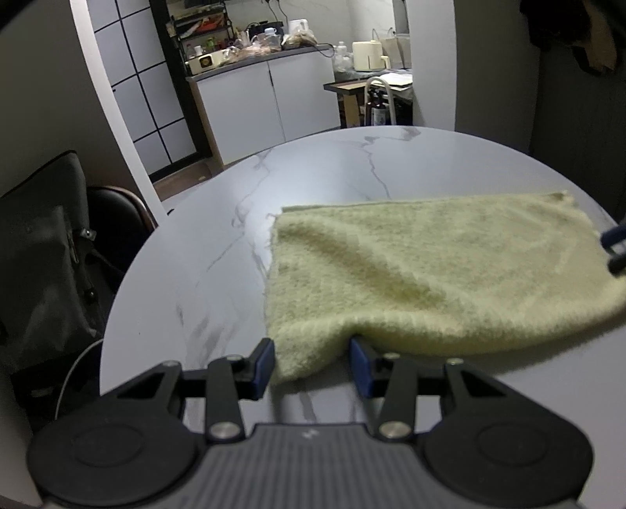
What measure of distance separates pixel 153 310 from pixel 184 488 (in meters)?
0.213

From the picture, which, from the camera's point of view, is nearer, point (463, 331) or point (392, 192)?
point (463, 331)

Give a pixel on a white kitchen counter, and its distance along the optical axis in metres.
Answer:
(266, 98), 1.677 metres

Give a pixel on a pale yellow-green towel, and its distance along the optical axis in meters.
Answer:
(430, 266), 0.194 meters

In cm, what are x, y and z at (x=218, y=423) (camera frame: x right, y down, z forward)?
(-2.2, 3.5, 6.1)

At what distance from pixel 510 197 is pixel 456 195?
0.203 feet

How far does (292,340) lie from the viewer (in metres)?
0.164

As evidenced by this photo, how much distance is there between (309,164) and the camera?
0.348m

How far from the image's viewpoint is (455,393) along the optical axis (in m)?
0.071

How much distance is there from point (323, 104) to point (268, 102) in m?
0.432

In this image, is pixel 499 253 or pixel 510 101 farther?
pixel 510 101

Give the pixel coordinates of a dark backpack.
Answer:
(47,255)

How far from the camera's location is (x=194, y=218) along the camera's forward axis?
0.304 meters

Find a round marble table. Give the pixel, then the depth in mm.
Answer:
(195, 255), 260 mm

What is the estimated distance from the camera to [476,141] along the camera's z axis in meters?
0.354

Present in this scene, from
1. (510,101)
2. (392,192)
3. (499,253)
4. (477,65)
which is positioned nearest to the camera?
(499,253)

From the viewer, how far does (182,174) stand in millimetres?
2132

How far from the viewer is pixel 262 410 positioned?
153mm

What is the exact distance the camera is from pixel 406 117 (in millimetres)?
1217

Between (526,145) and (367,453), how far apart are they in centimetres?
201.3

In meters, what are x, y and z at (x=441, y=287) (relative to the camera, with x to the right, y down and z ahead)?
(0.082, 0.007, 0.169)
